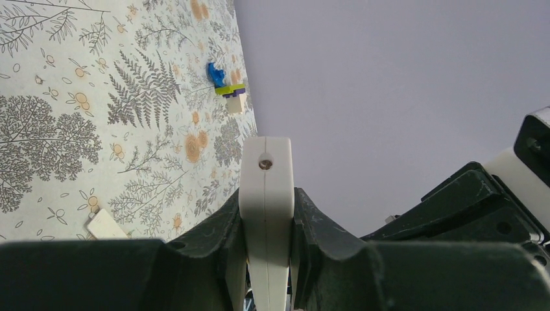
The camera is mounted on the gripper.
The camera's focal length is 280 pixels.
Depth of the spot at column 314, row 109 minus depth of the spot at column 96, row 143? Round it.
51 centimeters

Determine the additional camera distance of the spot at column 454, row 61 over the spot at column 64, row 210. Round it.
45 centimeters

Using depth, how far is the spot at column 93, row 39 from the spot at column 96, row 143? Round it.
11 centimeters

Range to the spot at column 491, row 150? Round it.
71 centimeters

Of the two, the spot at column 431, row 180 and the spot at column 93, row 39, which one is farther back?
the spot at column 431, row 180

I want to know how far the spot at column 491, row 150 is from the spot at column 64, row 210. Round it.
88 centimeters

